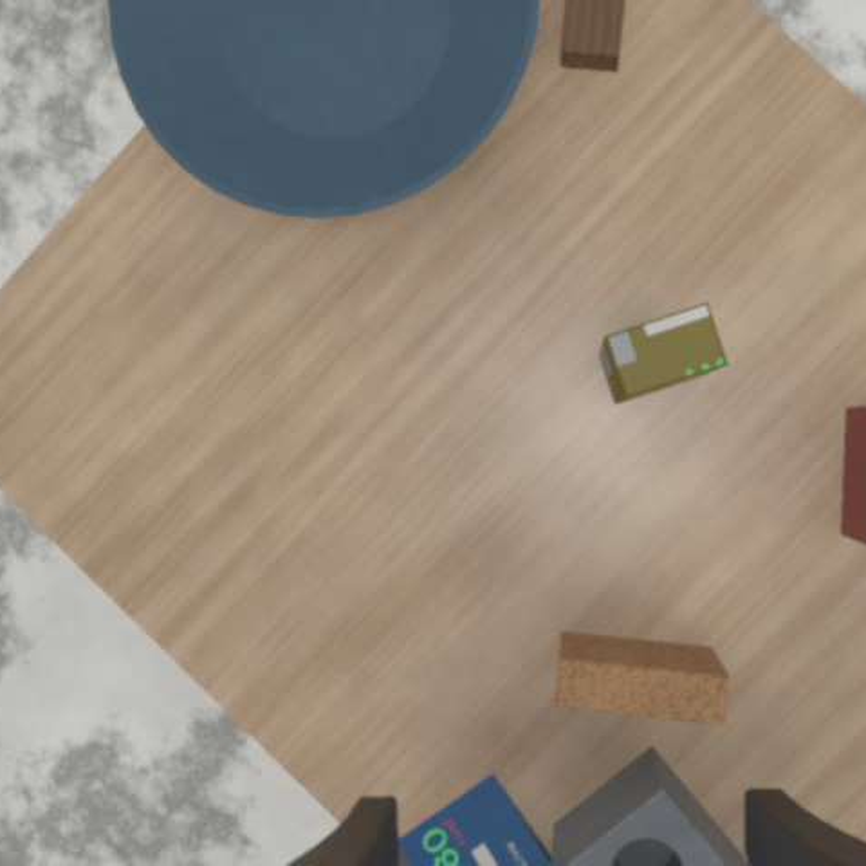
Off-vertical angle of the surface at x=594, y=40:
90°
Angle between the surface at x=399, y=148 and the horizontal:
32°
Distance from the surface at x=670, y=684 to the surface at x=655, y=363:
4.0 in
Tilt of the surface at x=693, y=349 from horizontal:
0°
